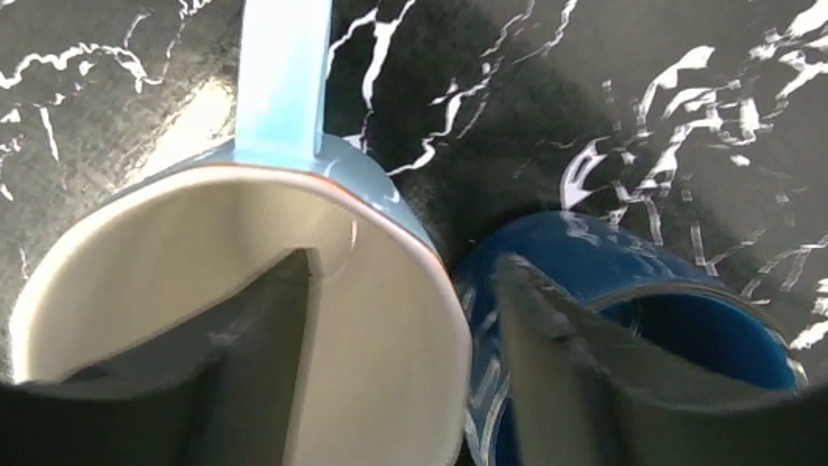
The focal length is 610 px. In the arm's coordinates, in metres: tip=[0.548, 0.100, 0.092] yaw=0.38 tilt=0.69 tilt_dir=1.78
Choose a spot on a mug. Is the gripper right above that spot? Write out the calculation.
Mug: pixel (621, 276)
Going straight down, the gripper lands at: (406, 263)
Error right in the image: about 0.052 m
Error up in the image: about -0.002 m
Image right, in the arm's axes = (cos(yaw), sin(yaw)) = (cos(0.38), sin(0.38)) = (0.929, 0.371)
Image up, in the arm's axes = (-sin(yaw), cos(yaw)) = (-0.371, 0.929)
Move = error right * image right + error up * image up = 0.052 * (0.929, 0.371) + (-0.002) * (-0.371, 0.929) = (0.049, 0.017) m
Goal = tip + move = (0.548, 0.100) + (0.049, 0.017) = (0.597, 0.117) m
Length of the move = sqrt(0.049^2 + 0.017^2) = 0.052 m
Lined up (within 0.02 m)? 0.052 >= 0.02, so no
